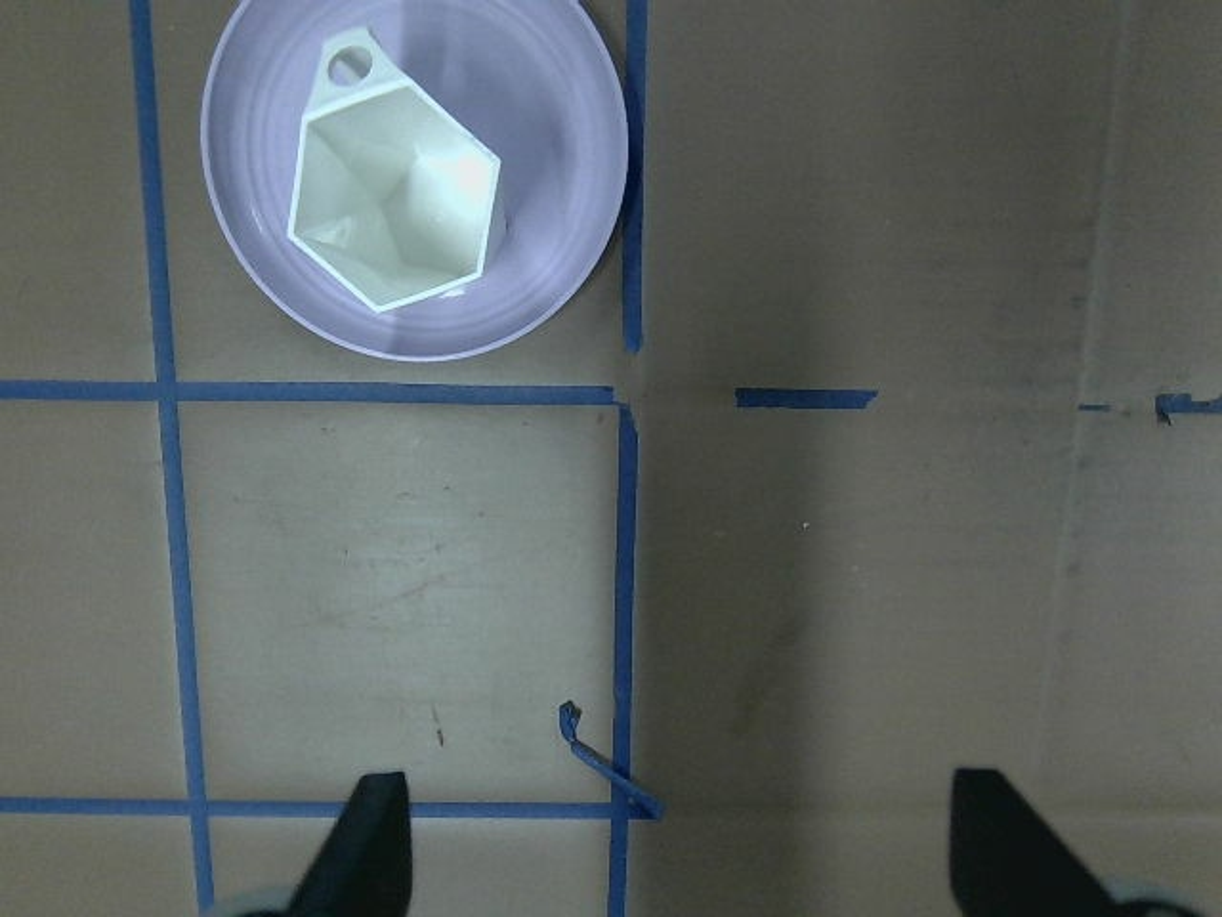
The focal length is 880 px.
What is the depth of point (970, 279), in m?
0.453
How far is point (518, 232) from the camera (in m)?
0.440
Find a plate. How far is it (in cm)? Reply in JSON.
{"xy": [556, 230], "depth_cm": 43.7}
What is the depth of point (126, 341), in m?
0.453
